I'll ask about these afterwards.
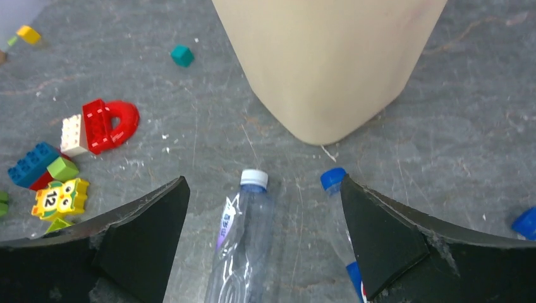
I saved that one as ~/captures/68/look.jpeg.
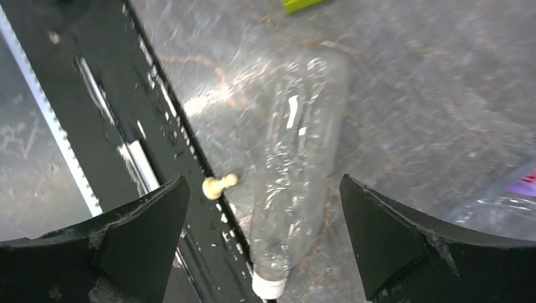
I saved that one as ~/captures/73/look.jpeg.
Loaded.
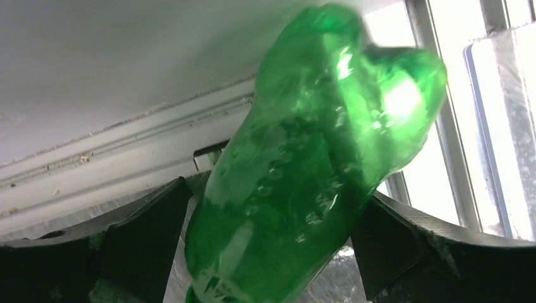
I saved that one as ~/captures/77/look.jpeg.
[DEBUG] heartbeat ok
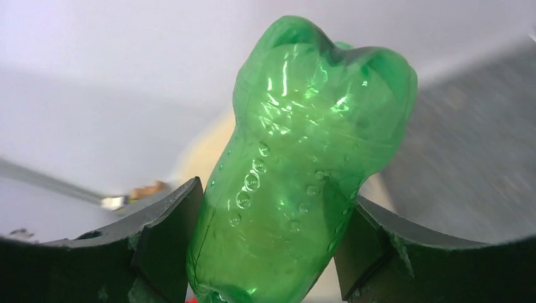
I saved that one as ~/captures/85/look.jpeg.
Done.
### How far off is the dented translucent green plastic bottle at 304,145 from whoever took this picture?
Approximately 9.1 centimeters

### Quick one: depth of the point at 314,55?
Approximately 9.0 centimeters

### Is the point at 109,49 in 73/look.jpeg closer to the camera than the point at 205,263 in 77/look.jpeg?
Nope

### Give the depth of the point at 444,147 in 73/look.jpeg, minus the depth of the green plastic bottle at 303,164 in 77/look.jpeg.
15.8 centimeters

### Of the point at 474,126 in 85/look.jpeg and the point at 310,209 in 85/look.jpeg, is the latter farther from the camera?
Nope

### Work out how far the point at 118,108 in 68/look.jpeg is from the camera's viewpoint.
Approximately 44.5 centimeters

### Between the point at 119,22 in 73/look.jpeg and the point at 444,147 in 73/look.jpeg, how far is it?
Approximately 33.2 centimeters

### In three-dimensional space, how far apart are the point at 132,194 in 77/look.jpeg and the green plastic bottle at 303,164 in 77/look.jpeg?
Approximately 11.6 centimeters

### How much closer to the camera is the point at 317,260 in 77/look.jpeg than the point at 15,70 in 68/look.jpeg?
47.1 centimeters

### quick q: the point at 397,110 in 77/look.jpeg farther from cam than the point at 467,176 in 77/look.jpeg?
Nope

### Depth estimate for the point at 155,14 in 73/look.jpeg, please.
Approximately 26.4 centimeters

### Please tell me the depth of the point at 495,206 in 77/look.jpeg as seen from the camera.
Approximately 13.4 centimeters

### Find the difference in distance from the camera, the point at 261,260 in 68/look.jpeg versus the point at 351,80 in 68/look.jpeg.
Approximately 6.8 centimeters

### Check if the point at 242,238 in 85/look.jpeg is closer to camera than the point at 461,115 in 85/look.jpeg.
Yep

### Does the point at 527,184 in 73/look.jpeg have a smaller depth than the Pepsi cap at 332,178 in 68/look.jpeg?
Yep

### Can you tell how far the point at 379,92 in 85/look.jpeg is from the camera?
Approximately 8.7 centimeters

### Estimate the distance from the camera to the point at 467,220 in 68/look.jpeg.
Approximately 29.1 centimeters

